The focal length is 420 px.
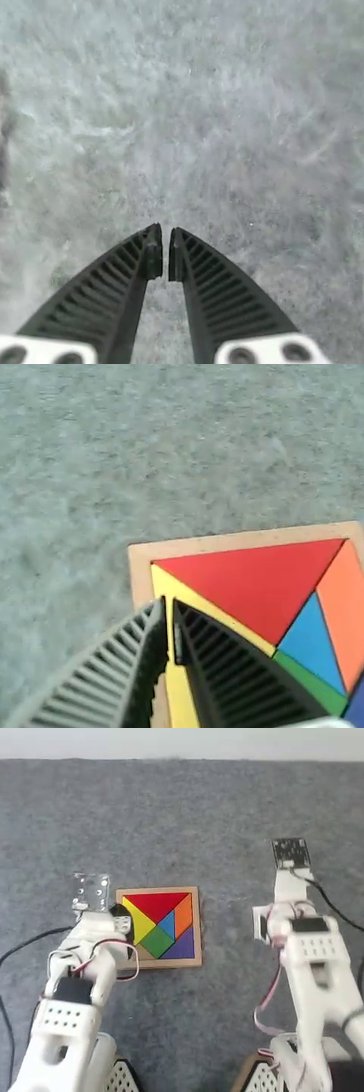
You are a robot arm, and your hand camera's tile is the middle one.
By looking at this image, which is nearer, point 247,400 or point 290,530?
point 290,530

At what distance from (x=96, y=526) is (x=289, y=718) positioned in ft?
0.53

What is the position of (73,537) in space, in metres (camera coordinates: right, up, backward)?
(-0.055, 0.004, -0.221)

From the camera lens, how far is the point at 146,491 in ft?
0.77

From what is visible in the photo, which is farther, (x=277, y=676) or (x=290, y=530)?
(x=290, y=530)

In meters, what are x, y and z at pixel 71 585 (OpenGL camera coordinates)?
(-0.053, -0.019, -0.207)

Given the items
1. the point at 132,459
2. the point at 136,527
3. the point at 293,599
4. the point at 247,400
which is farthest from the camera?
the point at 247,400

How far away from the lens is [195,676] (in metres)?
0.10

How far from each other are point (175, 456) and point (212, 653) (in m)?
0.16

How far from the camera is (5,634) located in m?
0.20

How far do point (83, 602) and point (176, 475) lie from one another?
0.291 feet

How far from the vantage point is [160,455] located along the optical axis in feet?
0.81

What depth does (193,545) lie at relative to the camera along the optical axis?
0.21 metres

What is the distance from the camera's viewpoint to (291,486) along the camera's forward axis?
0.24m

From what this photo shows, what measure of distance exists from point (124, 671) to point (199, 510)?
143mm

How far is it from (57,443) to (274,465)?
0.13 meters

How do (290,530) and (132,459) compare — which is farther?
(132,459)

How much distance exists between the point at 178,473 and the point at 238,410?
0.06m

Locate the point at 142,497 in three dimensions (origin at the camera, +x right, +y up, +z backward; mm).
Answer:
(-21, 26, -234)

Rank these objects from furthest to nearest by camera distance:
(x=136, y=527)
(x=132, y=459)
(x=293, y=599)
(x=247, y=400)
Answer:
(x=247, y=400) → (x=132, y=459) → (x=136, y=527) → (x=293, y=599)

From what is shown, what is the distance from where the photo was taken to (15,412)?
0.26 m

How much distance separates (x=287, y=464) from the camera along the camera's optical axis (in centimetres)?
24.6

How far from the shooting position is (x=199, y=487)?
0.24m
